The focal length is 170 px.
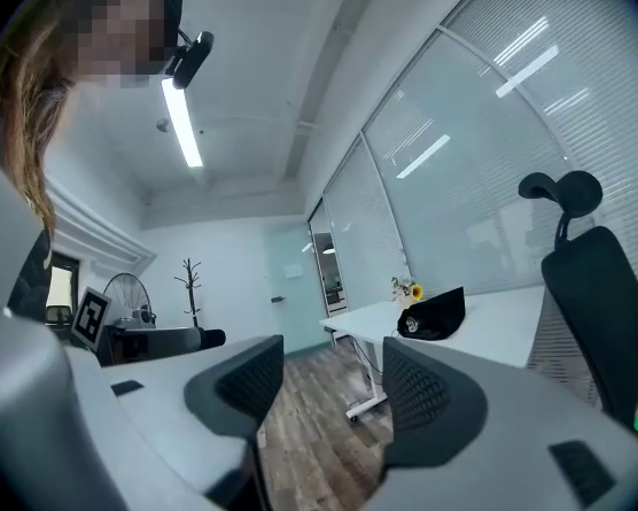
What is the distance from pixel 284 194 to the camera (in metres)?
3.269

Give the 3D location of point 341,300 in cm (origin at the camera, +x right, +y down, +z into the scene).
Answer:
(38.3, 77.9, 292.8)

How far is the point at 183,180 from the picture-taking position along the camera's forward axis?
2605mm

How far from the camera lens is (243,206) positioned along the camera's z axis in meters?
2.956

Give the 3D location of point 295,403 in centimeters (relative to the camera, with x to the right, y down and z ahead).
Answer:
(-23.9, 137.0, 132.3)

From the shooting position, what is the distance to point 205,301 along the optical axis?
2.335 m

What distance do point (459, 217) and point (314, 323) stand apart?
2.500 m

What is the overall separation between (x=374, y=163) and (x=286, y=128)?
1.689 metres

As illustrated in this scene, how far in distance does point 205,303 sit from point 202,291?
19.8 centimetres

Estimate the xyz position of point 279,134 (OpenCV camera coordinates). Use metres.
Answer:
(-0.654, -1.899, 2.385)

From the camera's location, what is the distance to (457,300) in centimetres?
55.6

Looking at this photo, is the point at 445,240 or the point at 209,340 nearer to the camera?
the point at 209,340

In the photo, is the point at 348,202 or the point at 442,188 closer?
the point at 442,188

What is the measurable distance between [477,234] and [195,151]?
8.852 feet

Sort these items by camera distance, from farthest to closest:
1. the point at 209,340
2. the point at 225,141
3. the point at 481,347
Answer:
the point at 225,141 > the point at 481,347 > the point at 209,340

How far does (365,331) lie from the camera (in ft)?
2.402

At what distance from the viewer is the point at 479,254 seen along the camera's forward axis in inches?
26.76

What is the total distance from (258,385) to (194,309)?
2536 millimetres

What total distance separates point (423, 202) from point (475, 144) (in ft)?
1.513

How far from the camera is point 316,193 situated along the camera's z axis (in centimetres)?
260.1

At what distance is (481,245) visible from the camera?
664 millimetres

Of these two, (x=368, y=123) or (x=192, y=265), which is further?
(x=192, y=265)

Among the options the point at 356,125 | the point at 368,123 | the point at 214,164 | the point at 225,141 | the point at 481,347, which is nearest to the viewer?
the point at 481,347
